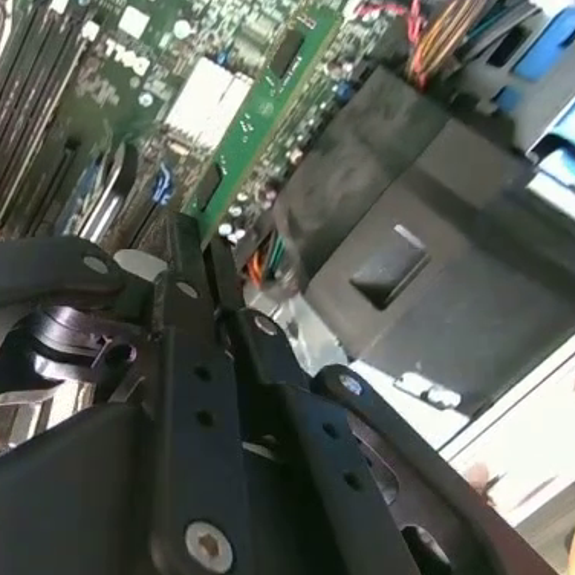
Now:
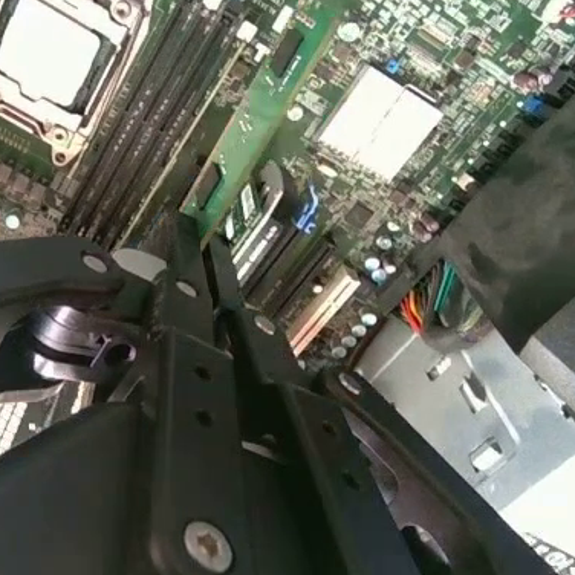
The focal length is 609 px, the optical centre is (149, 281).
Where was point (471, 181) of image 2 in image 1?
[300, 154]
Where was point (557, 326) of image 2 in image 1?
[328, 272]
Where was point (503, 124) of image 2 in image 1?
[323, 106]
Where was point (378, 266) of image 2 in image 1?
[230, 231]
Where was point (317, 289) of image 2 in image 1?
hidden
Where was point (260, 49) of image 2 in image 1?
[110, 45]
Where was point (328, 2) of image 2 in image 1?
[163, 3]
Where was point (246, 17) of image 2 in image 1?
[94, 17]
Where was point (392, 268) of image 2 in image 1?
[242, 232]
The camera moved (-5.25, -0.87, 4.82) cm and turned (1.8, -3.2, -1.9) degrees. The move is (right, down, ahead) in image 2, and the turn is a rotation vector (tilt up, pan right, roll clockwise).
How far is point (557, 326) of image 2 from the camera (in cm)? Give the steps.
Match in image 1: (328, 272)
Lens distortion: too large to triangulate
Depth by eye ≈ 21.4 cm
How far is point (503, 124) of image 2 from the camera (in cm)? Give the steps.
Match in image 1: (323, 106)
Lens distortion: small
Without the rotation = (323, 106) rotated by (-1.8, 3.2, 1.9) degrees = (364, 130)
Shift in x = 364 − 503 = -139 px
Pixels from centre = 364 − 149 = 215 px
Depth = (focal length × move right − pixels from centre × move ahead) ÷ shift = (609 × (-5.25) − 215 × 4.82) ÷ (-139) = (-3197.25 − 1036.3) ÷ (-139) = -4233.55 ÷ (-139) = 30.5 cm
